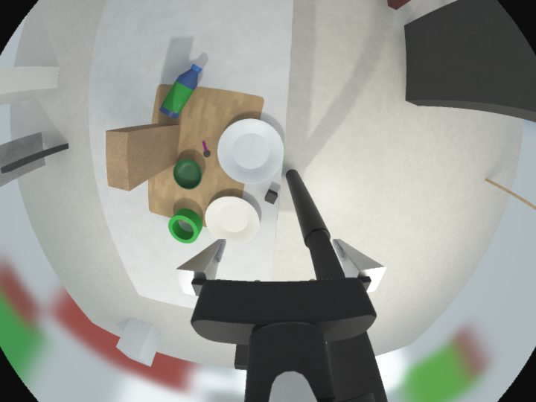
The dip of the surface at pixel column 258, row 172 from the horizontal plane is 26°.
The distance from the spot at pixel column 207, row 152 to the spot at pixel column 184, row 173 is 9.8 cm.
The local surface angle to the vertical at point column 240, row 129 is 64°.
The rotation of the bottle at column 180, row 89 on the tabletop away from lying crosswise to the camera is 53°.
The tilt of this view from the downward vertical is 24°.
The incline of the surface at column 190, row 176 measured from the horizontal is 1°.
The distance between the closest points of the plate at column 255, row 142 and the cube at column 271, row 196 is 3.3 cm.
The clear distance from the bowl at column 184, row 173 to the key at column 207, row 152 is 2.8 cm.
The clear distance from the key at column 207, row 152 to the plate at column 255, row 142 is 3.3 cm.
